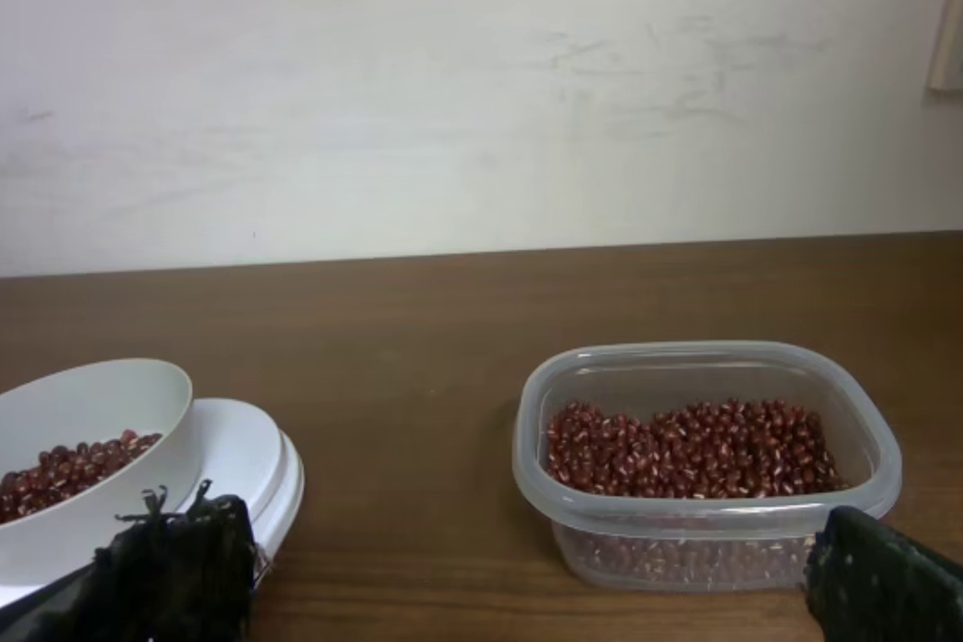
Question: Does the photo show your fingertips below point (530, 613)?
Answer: No.

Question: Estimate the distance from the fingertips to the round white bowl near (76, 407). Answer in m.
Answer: 0.334 metres.

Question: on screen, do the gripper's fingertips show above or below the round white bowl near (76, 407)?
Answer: Below.

